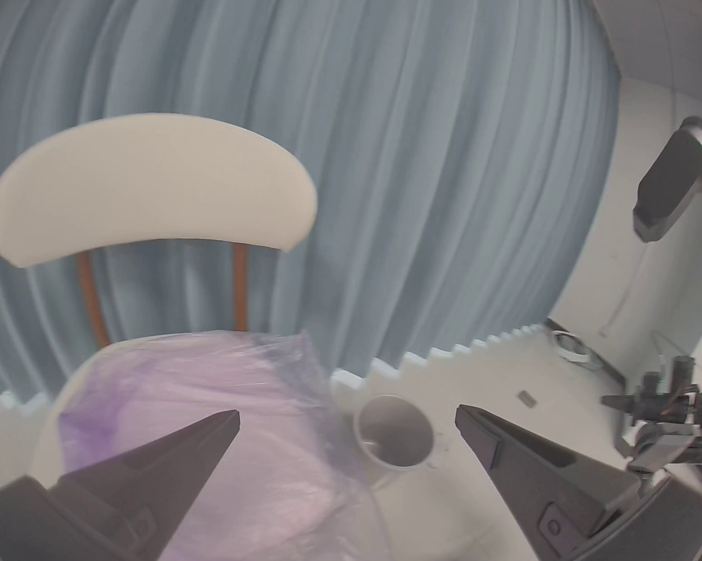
Q: Which sits further from the lens, point <412, 105> or point <384, 343>? Tell me briefly.
A: Probably point <384, 343>.
Q: Which sits further from the lens, point <250, 210> or point <146, 266>? Tell me briefly.
A: Probably point <146, 266>.
Q: Which sits further from the lens, point <365, 231> or point <477, 223>? Tell me briefly.
A: Probably point <477, 223>.
Q: Not the pixel distance, the real one: how far is point <146, 266> from point <365, 231>? Tell me briefly.
A: 51.2 cm or so.
Q: What depth does the camera see point <172, 194> at? Tell me briefly.
A: Roughly 24.9 cm.
Q: Estimate the distance that separates point <172, 194> and point <412, 105>. Tell me briefly.
A: Just about 57.1 cm.
